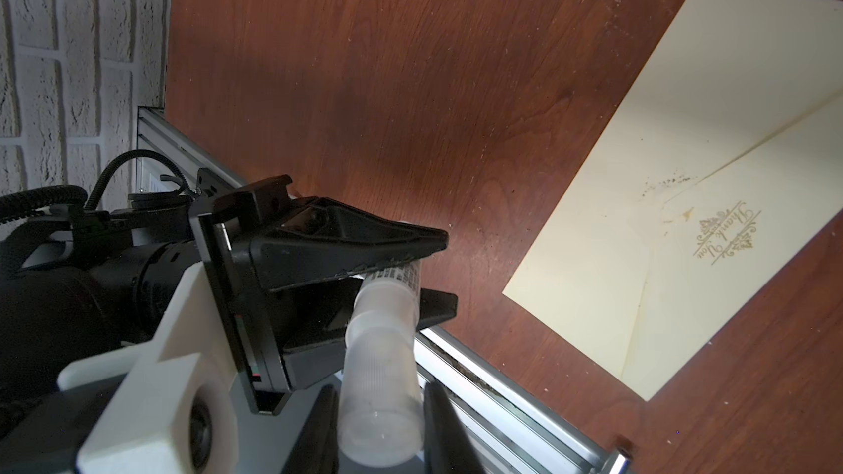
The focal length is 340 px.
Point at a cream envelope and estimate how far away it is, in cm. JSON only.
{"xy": [698, 168], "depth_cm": 19.6}
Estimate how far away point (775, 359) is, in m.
0.190
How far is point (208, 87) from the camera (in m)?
0.467
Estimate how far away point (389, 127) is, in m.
0.312
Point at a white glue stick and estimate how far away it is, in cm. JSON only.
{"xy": [396, 282], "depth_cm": 13.1}
